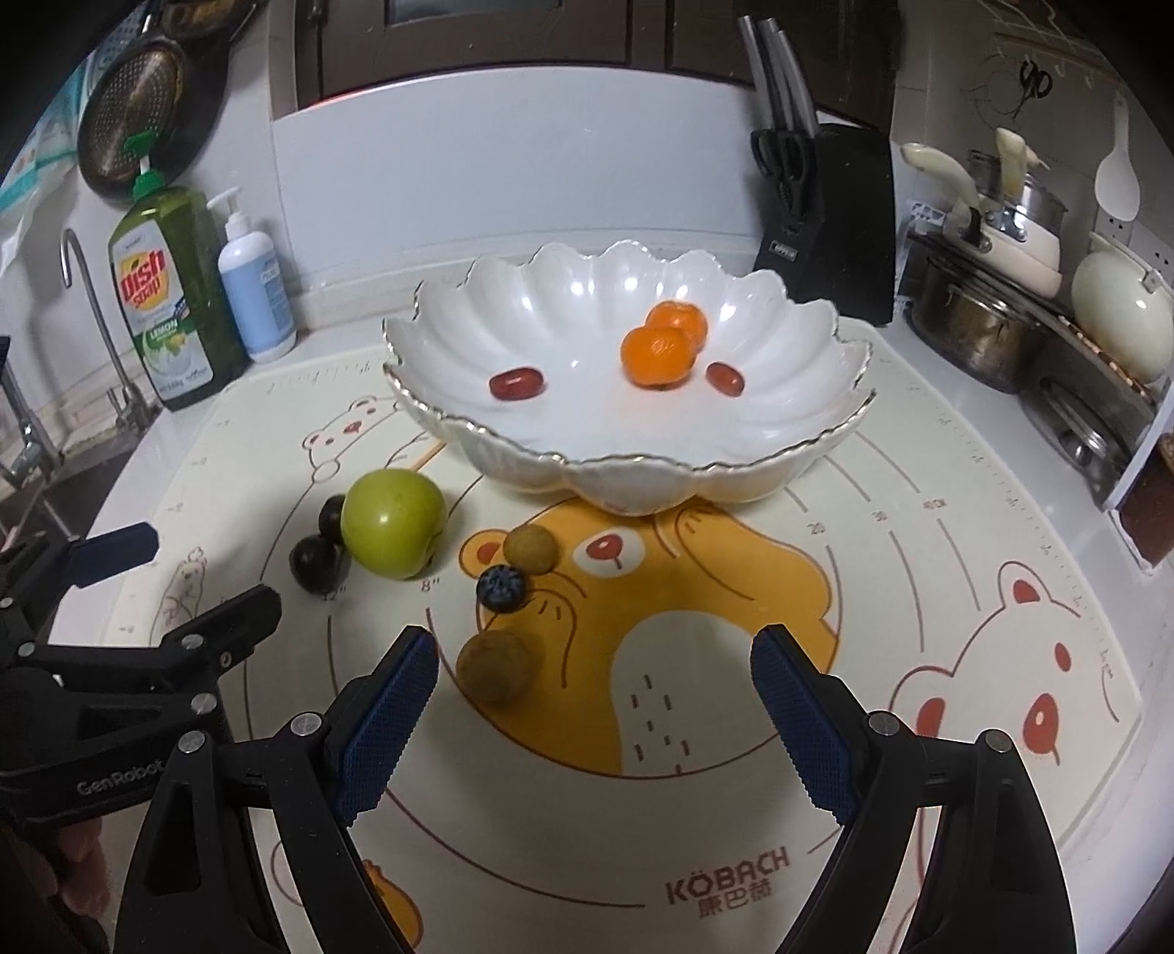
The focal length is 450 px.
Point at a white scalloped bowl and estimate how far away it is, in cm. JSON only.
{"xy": [695, 425], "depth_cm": 26.2}
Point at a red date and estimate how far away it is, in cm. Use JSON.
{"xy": [519, 382], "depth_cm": 26.5}
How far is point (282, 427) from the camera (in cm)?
27.8
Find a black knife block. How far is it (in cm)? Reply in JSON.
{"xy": [841, 253], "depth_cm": 35.3}
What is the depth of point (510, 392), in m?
0.27
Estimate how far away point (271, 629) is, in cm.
12.5
